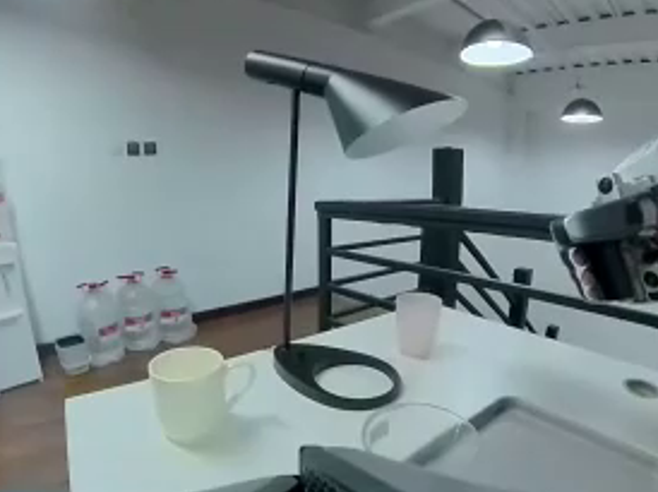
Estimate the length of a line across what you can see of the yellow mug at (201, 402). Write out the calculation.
Actual size ≈ 11.0 cm
Endpoints: (201, 349), (201, 440)
Size in the image = 440 − 349 = 91 px
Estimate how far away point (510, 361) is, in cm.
54.3
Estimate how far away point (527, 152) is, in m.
3.92
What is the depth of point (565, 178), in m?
3.54
